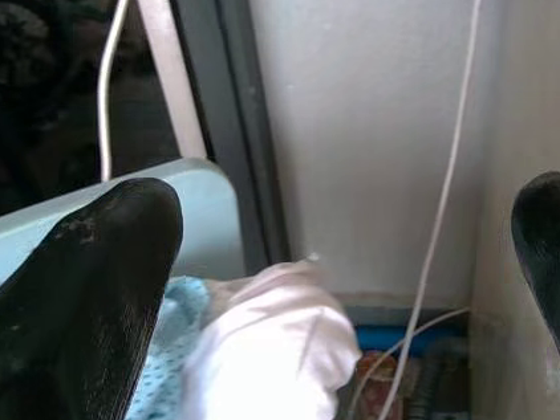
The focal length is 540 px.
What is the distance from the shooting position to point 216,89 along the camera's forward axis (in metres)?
0.750

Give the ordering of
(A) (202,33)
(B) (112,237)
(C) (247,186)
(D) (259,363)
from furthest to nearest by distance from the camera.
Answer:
(C) (247,186), (A) (202,33), (D) (259,363), (B) (112,237)

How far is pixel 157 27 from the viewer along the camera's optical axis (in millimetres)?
837

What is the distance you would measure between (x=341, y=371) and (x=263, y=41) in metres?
0.535

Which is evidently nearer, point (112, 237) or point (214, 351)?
point (112, 237)

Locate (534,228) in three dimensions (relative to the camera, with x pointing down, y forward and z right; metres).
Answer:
(0.003, 0.092, 0.045)

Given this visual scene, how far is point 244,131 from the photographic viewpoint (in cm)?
80.1

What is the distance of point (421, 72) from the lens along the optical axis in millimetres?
733

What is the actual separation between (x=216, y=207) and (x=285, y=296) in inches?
5.41

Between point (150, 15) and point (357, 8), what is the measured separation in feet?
1.082

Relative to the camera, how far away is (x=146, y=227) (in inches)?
3.52

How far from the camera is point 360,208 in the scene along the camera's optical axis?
0.902m

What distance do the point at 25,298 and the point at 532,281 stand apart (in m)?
0.080

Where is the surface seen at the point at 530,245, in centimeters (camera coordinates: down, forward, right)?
(0.6, 9.4, 4.5)

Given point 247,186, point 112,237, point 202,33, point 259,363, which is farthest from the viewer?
point 247,186

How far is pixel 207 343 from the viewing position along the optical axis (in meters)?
0.349

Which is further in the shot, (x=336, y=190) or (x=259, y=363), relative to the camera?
(x=336, y=190)

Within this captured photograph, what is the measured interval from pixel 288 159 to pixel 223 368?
1.850ft

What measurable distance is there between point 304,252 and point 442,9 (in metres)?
0.492

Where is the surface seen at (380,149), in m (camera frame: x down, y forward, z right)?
(-0.095, 0.825, 0.156)

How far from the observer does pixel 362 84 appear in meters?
0.765

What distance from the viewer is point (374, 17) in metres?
0.700
